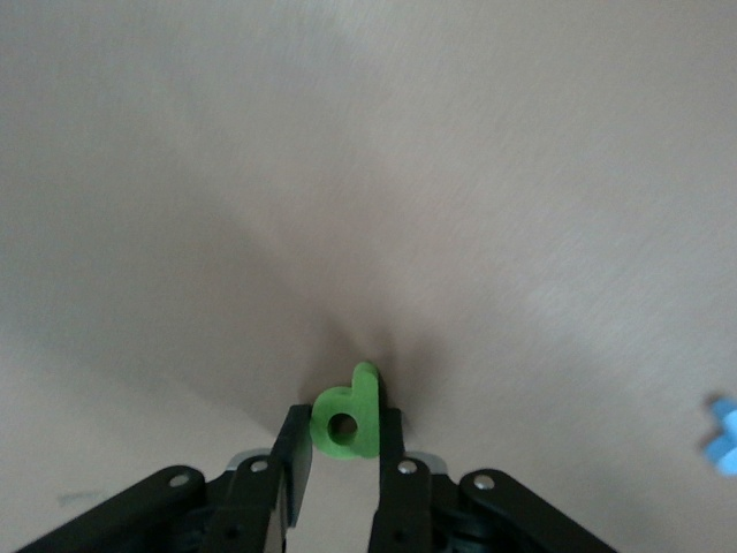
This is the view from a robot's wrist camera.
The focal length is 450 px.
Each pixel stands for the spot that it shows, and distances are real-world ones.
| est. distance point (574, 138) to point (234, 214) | 10.9 cm. |
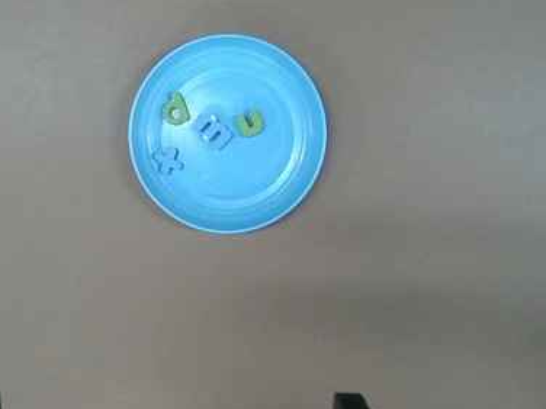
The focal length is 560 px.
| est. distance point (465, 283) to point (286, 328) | 19.9 cm. |
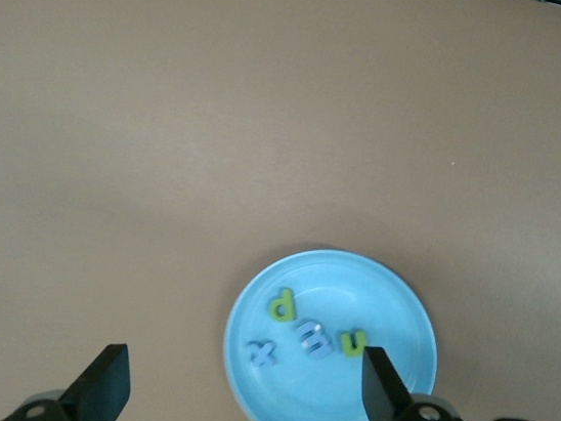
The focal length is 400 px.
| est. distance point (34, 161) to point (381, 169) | 39.1 cm. |
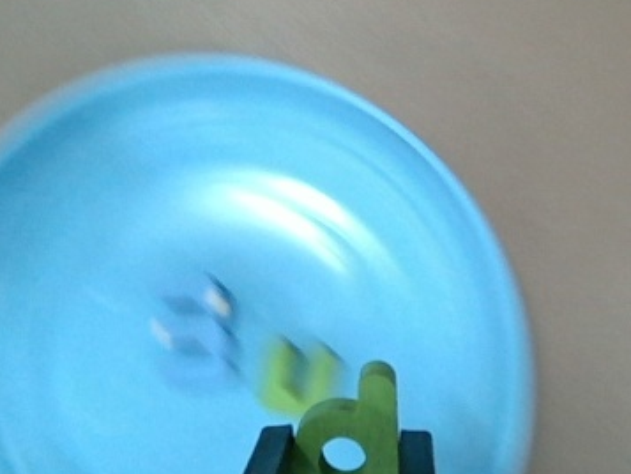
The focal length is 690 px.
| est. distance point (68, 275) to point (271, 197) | 7.6 cm. |
